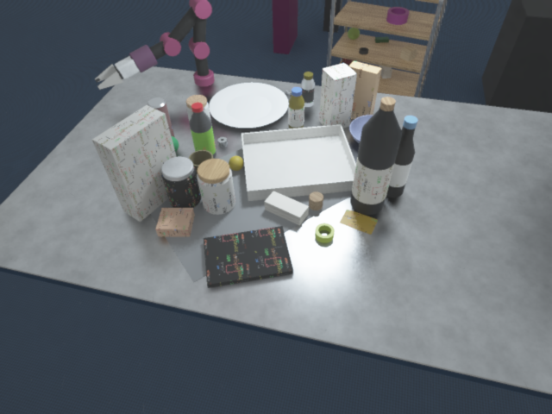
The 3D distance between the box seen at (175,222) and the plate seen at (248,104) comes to 56.7 cm.
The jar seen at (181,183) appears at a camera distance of 100.0 cm.
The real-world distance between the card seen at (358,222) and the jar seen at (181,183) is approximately 45.3 cm.
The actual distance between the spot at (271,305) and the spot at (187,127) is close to 70.2 cm.
